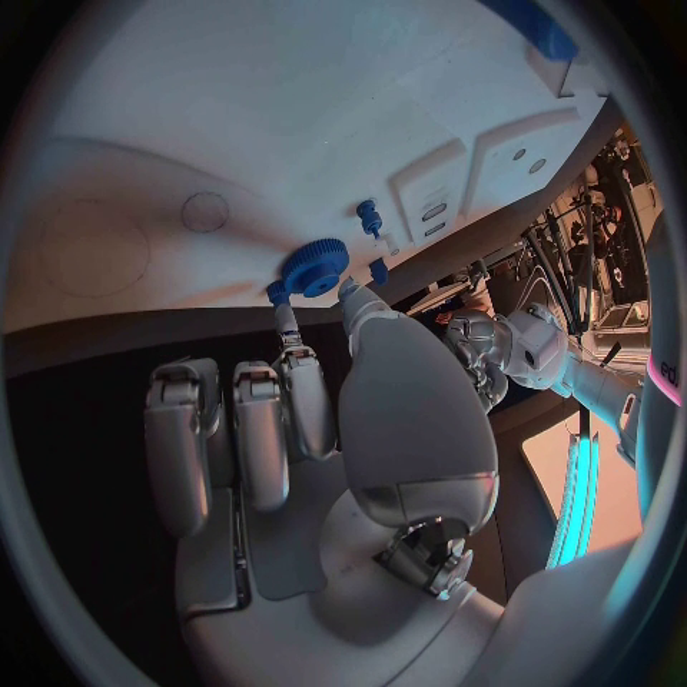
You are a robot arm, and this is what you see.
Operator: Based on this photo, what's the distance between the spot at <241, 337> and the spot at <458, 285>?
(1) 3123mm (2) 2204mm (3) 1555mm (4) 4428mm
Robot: 3
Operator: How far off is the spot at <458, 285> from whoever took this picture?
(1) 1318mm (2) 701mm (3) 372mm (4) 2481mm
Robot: 1
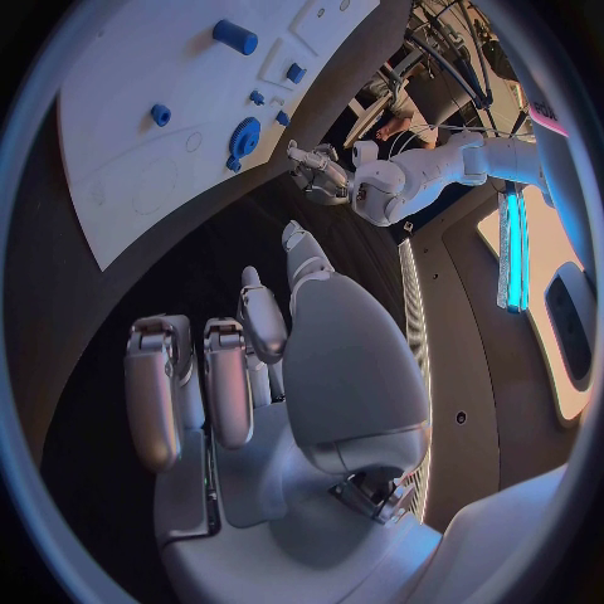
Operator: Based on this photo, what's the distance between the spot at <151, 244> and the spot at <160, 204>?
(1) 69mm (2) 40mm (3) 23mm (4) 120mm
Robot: 1
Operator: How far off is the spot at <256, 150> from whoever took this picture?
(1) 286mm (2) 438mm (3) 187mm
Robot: 1
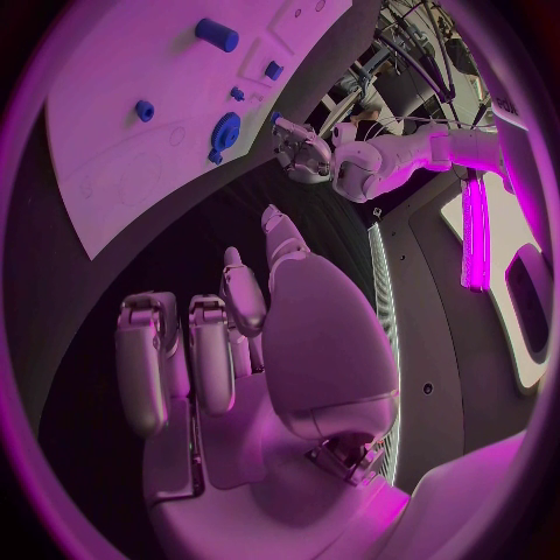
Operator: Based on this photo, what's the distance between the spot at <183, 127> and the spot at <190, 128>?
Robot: 14mm
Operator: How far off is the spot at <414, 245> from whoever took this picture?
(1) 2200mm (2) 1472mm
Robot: 2
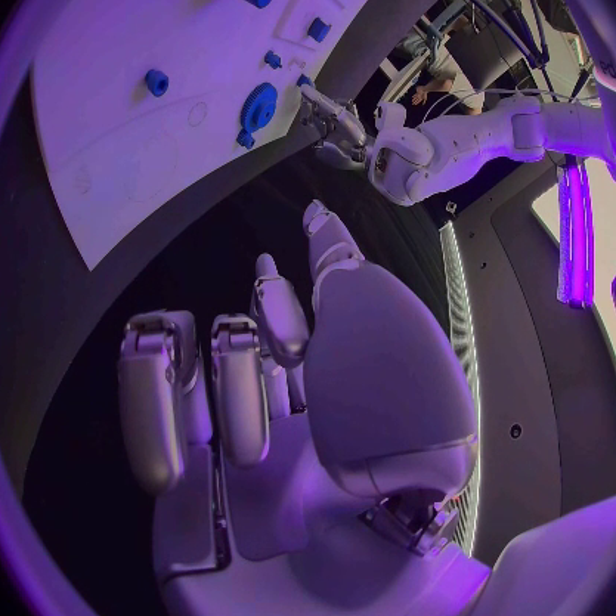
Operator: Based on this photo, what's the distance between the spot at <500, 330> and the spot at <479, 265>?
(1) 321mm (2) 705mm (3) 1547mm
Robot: 2
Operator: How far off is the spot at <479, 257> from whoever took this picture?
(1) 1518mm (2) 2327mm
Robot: 1
